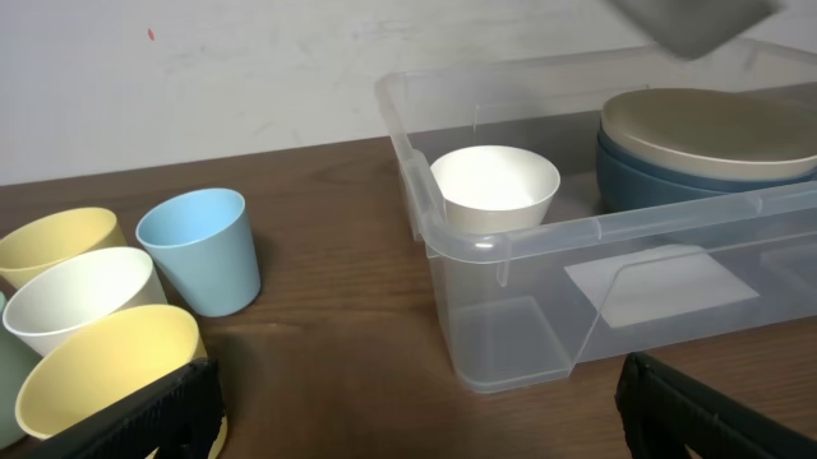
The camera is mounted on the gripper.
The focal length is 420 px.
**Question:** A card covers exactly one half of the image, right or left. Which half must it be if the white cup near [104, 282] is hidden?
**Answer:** left

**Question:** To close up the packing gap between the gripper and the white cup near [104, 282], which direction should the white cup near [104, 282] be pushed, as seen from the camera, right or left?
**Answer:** right

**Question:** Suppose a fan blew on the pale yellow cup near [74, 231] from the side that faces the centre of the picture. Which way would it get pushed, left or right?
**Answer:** left

